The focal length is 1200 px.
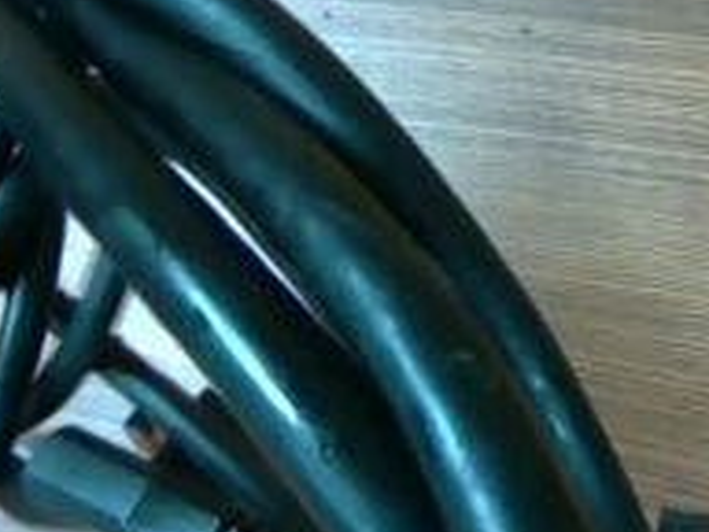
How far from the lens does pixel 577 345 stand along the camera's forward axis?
1.267 ft

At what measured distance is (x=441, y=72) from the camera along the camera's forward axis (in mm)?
429

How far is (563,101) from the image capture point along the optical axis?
16.03 inches

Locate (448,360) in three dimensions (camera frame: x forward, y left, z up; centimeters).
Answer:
(7.5, -0.6, -0.6)

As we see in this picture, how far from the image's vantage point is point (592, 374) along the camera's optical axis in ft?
1.25

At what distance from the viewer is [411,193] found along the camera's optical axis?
9.0 centimetres

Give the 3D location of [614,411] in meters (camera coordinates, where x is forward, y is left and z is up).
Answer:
(0.377, -0.082, -0.046)

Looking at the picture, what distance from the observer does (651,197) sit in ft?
1.27

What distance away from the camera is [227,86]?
9.1cm

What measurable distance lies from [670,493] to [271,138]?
0.31m

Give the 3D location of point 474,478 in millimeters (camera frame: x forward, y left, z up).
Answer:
(71, -7, -12)

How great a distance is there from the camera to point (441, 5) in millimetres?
435

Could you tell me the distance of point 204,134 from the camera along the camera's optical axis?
0.09m
